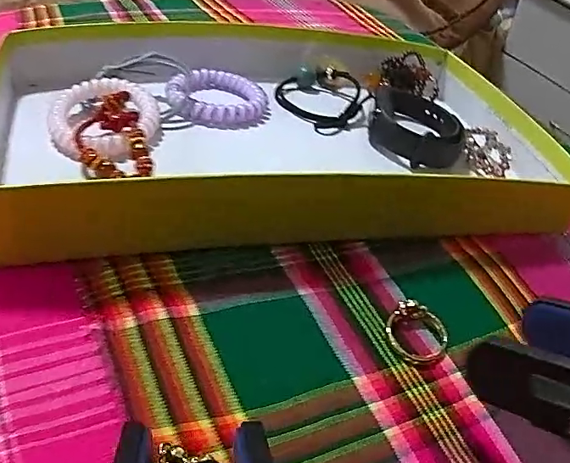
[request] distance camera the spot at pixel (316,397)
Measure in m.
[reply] 0.148 metres or so.
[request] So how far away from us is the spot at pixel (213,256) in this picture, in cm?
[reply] It's 18.3 centimetres away.
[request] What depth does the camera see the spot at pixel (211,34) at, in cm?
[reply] About 28.1 centimetres from the camera.
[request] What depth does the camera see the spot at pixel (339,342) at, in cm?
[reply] It's 16.7 centimetres away.
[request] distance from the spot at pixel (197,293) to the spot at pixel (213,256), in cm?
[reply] I get 1.9 centimetres.
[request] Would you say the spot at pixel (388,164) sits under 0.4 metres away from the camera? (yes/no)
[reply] Yes.
